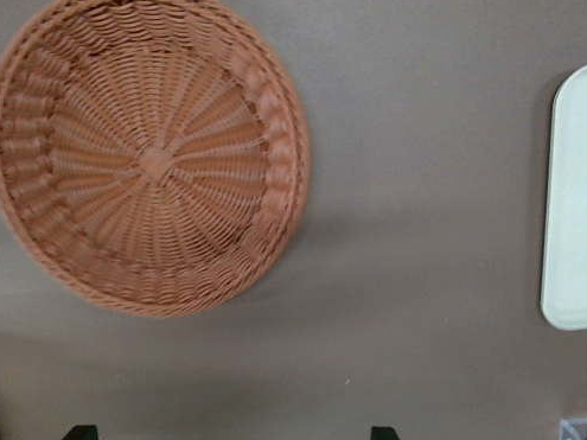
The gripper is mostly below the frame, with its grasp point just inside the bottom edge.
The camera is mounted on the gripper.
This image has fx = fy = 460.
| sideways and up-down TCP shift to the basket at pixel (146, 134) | Left by 10.8 centimetres / up by 15.0 centimetres |
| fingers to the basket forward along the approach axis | 31.0 centimetres |
